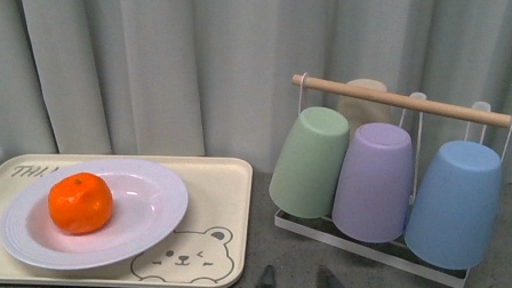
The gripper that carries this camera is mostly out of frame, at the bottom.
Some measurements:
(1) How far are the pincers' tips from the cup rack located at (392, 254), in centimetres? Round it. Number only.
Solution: 45
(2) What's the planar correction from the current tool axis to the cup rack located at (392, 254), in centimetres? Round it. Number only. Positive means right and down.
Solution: [15, 26]
